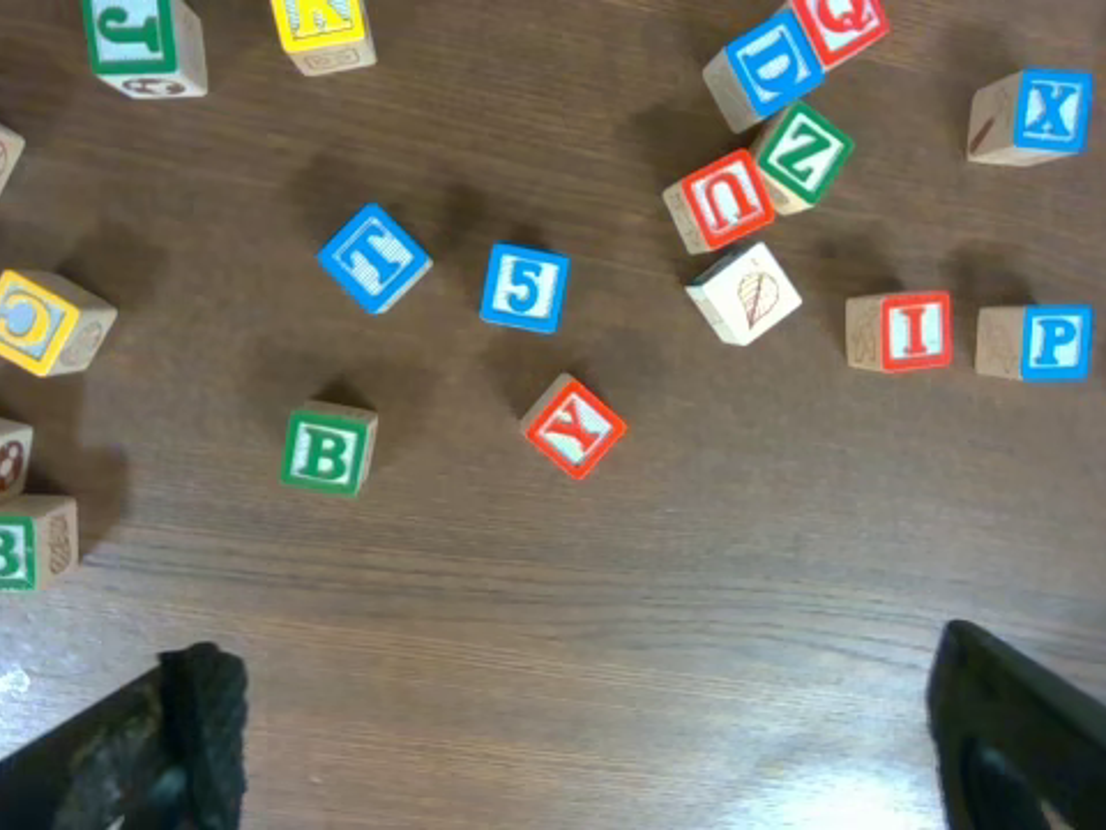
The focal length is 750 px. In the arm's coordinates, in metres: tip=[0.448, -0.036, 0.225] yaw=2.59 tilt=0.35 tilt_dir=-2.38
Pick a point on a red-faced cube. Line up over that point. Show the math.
Red-faced cube: pixel (574, 427)
Where the gripper would land: (509, 430)
Offset right in the image ~ 0.025 m
Offset up in the image ~ 0.005 m
Image right, in the arm's axes = (cos(yaw), sin(yaw)) = (cos(2.59), sin(2.59)) = (-0.852, 0.524)
Image up, in the arm's axes = (-sin(yaw), cos(yaw)) = (-0.524, -0.852)
Move = offset right * image right + offset up * image up = 0.025 * (-0.852, 0.524) + 0.005 * (-0.524, -0.852) = (-0.024, 0.009) m
Goal = tip + move = (0.448, -0.036) + (-0.024, 0.009) = (0.424, -0.027) m
Distance to move = sqrt((-0.024)**2 + 0.009**2) = 0.026 m
Lined up already (within 0.02 m)? 0.026 >= 0.02, so no
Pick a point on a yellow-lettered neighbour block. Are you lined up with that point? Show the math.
Yellow-lettered neighbour block: pixel (42, 326)
Where the gripper would land: (509, 430)
Offset right in the image ~ -0.173 m
Offset up in the image ~ 0.043 m
Image right, in the arm's axes = (cos(yaw), sin(yaw)) = (cos(2.59), sin(2.59)) = (-0.852, 0.524)
Image up, in the arm's axes = (-sin(yaw), cos(yaw)) = (-0.524, -0.852)
Move = offset right * image right + offset up * image up = -0.173 * (-0.852, 0.524) + 0.043 * (-0.524, -0.852) = (0.125, -0.127) m
Goal = tip + move = (0.448, -0.036) + (0.125, -0.127) = (0.573, -0.163) m
Distance to move = sqrt(0.125**2 + (-0.127)**2) = 0.178 m
Lined up (within 0.02 m)? 0.178 >= 0.02, so no
